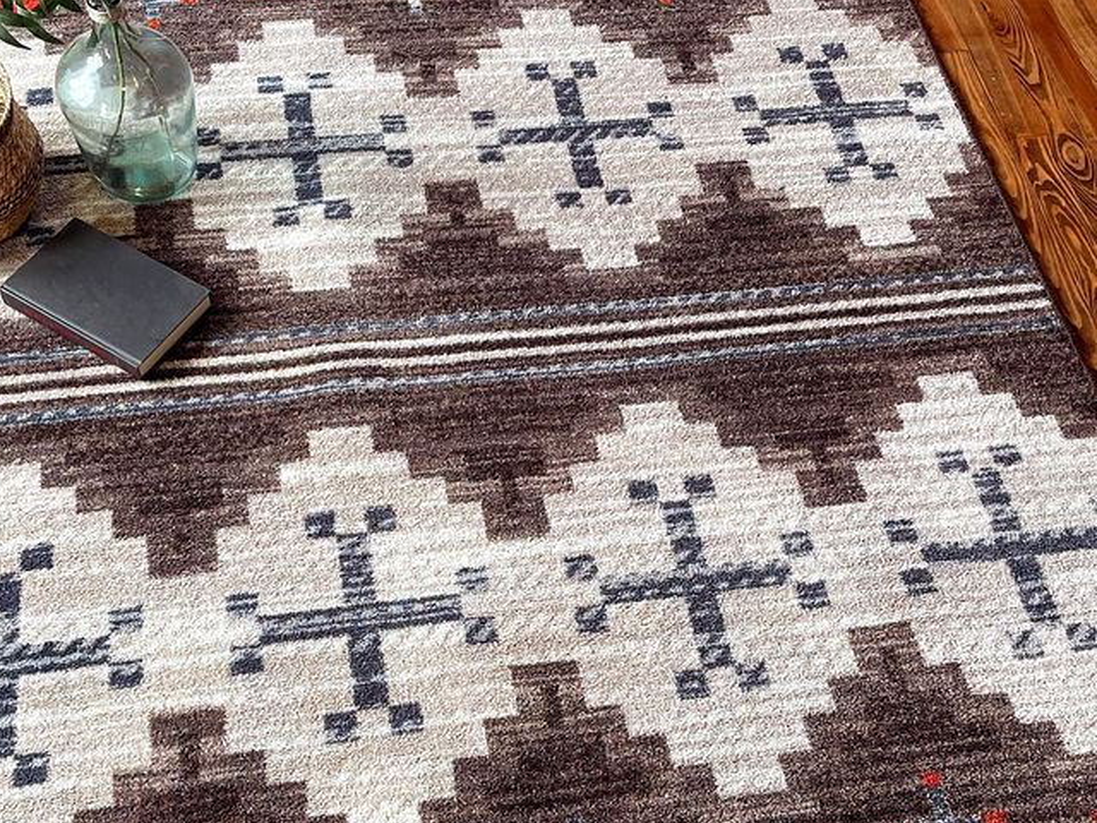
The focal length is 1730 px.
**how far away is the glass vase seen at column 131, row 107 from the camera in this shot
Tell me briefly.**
It's roughly 1.96 metres from the lens.

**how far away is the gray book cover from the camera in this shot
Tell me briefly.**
It's roughly 1.98 metres from the lens.

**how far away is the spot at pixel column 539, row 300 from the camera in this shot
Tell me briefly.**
It's roughly 2.08 metres from the lens.

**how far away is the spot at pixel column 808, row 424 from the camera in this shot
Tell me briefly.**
It's roughly 2.02 metres from the lens.

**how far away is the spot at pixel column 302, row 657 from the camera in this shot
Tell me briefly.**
It's roughly 1.84 metres from the lens.

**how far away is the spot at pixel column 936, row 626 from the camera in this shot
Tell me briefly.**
It's roughly 1.91 metres from the lens.

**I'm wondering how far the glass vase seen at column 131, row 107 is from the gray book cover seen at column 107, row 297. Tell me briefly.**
Roughly 0.22 metres in a straight line.

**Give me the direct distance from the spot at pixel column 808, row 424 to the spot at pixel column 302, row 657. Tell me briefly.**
Looks like 0.66 metres.

